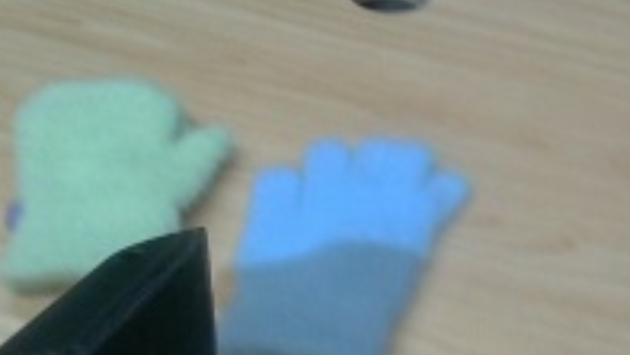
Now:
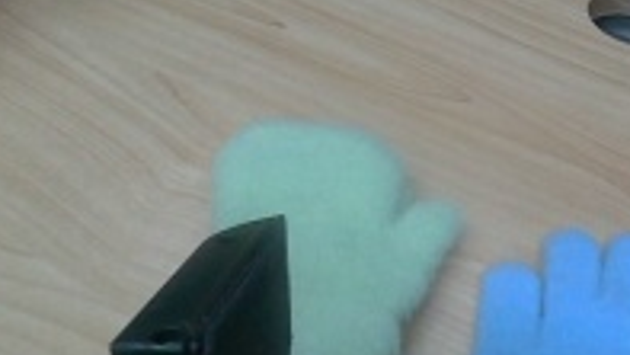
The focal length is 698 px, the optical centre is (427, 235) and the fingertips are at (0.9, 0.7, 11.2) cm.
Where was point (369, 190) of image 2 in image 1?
[151, 120]
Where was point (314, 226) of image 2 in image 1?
[102, 148]
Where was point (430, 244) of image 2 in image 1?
[206, 156]
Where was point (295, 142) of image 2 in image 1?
[85, 92]
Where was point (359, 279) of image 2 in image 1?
[144, 183]
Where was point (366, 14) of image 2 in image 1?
[155, 9]
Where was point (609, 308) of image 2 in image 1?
[354, 186]
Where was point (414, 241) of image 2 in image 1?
[192, 154]
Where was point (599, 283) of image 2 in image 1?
[347, 170]
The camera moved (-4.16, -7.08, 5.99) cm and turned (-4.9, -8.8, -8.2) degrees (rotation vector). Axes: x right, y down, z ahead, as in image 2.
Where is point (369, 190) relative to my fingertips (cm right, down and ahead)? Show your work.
Match in image 1: (151, 120)
Lens distortion: small
With the camera's turn undone = (151, 120) rotated by (4.9, 8.8, 8.2) degrees = (287, 34)
Parallax in y = 34 − 190 = -156 px
Pixels from centre = 34 − 235 = -201 px
Depth = (focal length × move down − pixels from centre × move ahead) / parallax = (698 × (-7.08) − (-201) × 5.99) / (-156) = (-4941.84 − (-1203.99)) / (-156) = -3737.85 / (-156) = 24.0 cm
Right of the camera = (x − centre x) × depth / focal length = (369 − 427) × 24.0 / 698 = -2.0 cm
Down from the camera = (y − centre y) × depth / focal length = (190 − 235) × 24.0 / 698 = -1.5 cm
From the fingertips = (right, down, depth) − fingertips = (-2.0, -1.5, 24.0) − (0.9, 0.7, 11.2) = (-2.9, -2.2, 12.8) cm
Between the fingers? no
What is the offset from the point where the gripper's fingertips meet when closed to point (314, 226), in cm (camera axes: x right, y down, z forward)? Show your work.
Match in image 1: (102, 148)
Lens distortion: small
With the camera's turn undone = (102, 148) rotated by (4.9, 8.8, 8.2) degrees = (239, 57)
Parallax in y = 57 − 226 = -169 px
Pixels from centre = 57 − 235 = -178 px
Depth = (focal length × move down − pixels from centre × move ahead) / parallax = (698 × (-7.08) − (-178) × 5.99) / (-169) = (-4941.84 − (-1066.22)) / (-169) = -3875.62 / (-169) = 22.9 cm
Right of the camera = (x − centre x) × depth / focal length = (314 − 427) × 22.9 / 698 = -3.7 cm
Down from the camera = (y − centre y) × depth / focal length = (226 − 235) × 22.9 / 698 = -0.3 cm
From the fingertips = (right, down, depth) − fingertips = (-3.7, -0.3, 22.9) − (0.9, 0.7, 11.2) = (-4.6, -1.0, 11.7) cm
Between the fingers? no
